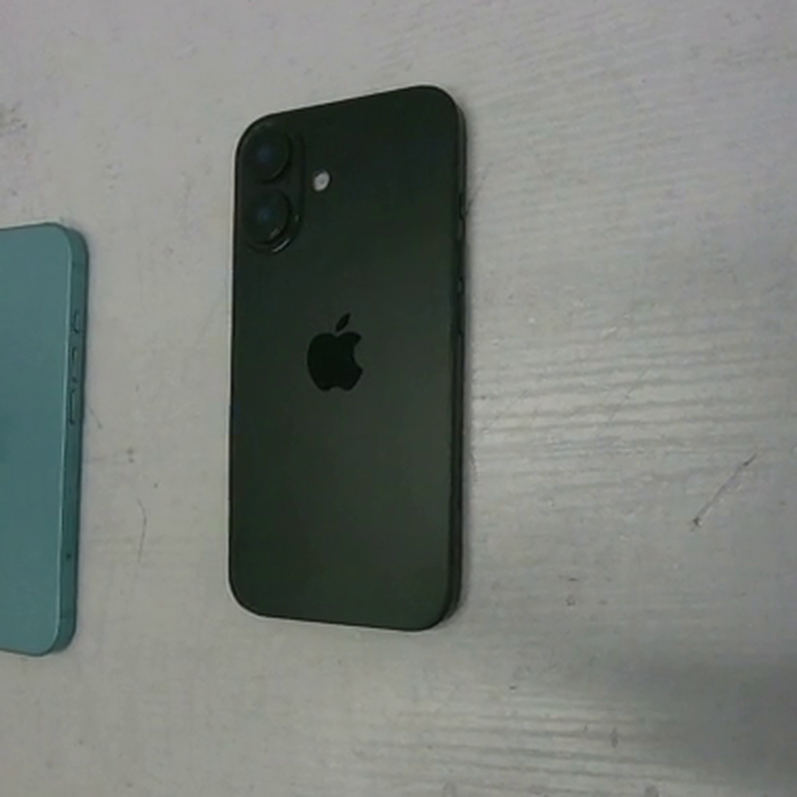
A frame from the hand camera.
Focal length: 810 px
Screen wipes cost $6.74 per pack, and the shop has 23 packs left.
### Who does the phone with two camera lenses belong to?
The photo can't tell me that.

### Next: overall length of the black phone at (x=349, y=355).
129 mm

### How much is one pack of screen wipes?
One pack of screen wipes costs $6.74.

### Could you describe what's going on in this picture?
A dark phone with an Apple logo on its back lies on a pale, scuffed surface. To its left, a teal phone is partly cut off by the edge of the picture. The rest of the surface is bare apart from some scratches, marks and a shadow in the lower right.

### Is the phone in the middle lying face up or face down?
It is lying face down, with its back showing.

